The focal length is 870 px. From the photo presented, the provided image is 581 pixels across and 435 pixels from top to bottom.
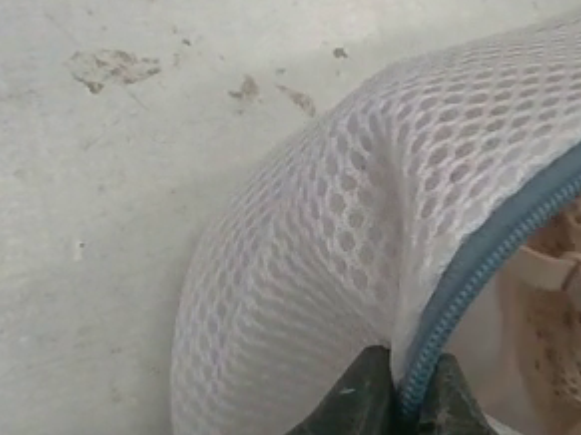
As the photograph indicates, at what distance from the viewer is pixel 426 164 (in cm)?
13.3

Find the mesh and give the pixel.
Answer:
(320, 220)

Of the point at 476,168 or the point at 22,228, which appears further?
the point at 22,228

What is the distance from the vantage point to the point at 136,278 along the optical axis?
0.728ft

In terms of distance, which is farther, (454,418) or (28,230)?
(28,230)

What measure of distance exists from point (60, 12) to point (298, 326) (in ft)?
0.375

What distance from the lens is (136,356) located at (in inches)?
8.58

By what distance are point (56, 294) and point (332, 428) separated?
0.411 ft

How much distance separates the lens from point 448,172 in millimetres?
129

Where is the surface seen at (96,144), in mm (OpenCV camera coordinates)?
(-46, -17, 225)

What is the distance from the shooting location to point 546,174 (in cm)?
11.7

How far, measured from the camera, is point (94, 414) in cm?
21.1

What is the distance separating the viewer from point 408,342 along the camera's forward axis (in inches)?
4.70

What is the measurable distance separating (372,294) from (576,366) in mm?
41

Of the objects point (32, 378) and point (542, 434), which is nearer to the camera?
point (542, 434)

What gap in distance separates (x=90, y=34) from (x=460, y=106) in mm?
124

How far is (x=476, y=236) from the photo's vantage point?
117 mm

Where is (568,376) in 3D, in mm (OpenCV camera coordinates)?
(51, 29, 151)
